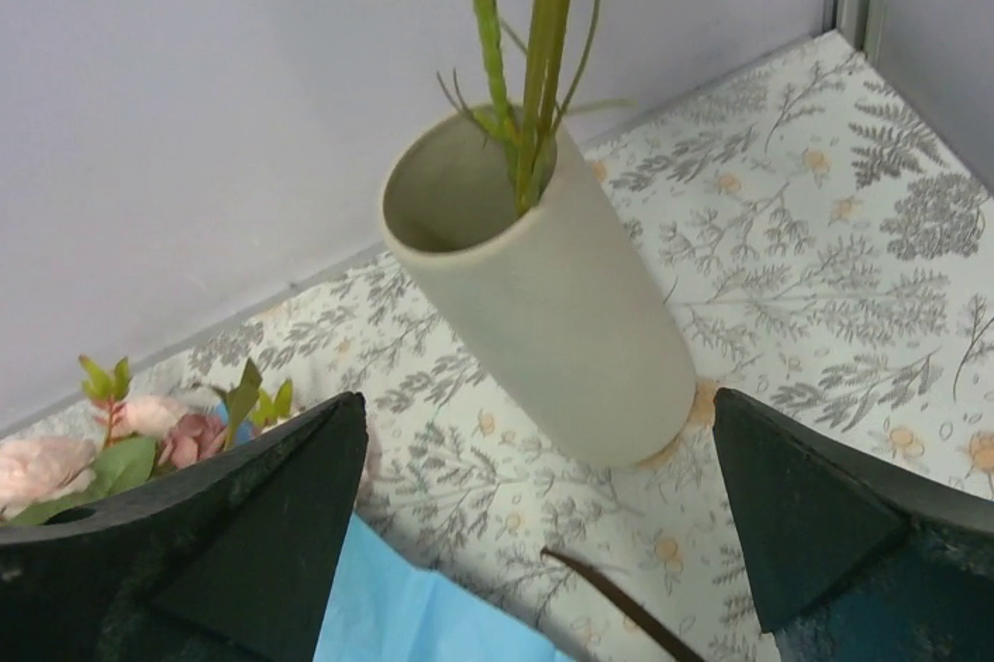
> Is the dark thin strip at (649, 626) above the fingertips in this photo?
No
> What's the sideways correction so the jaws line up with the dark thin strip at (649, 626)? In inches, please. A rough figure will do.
Right: 2 in
